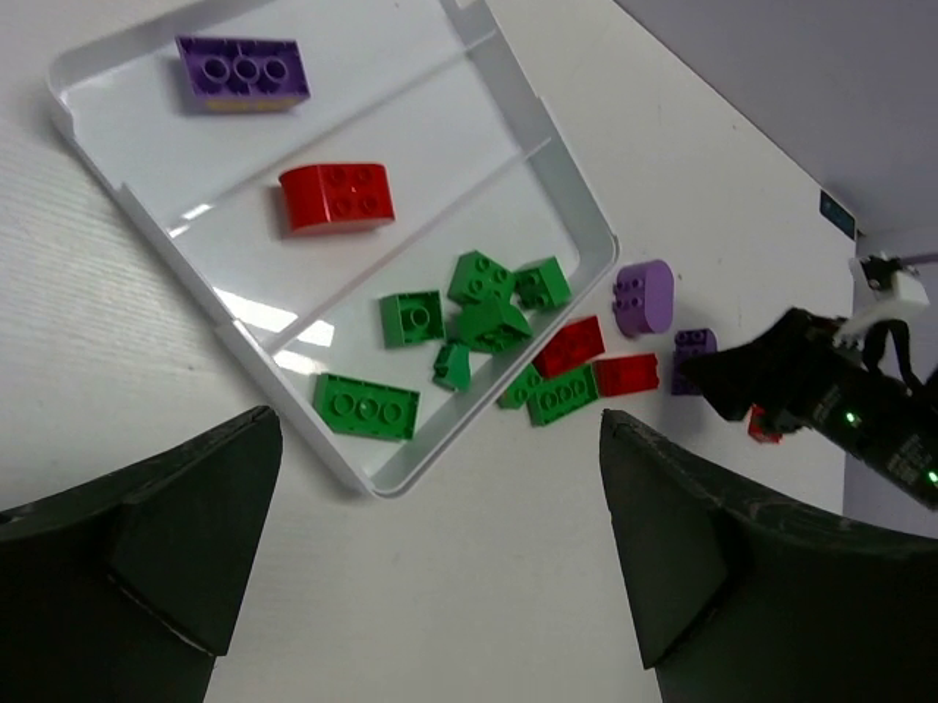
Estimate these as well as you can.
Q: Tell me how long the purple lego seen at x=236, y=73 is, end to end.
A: About 2.4 in.
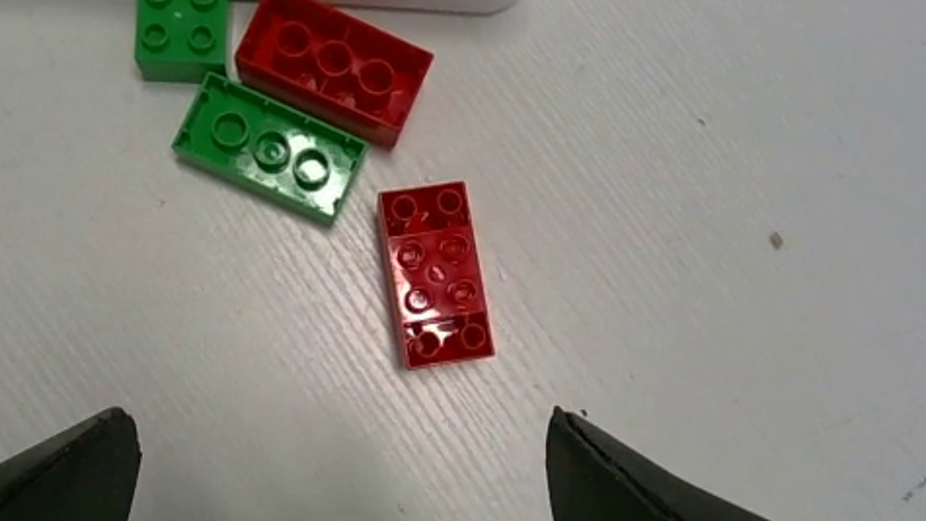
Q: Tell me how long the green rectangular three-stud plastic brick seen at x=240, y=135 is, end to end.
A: About 2.5 in.
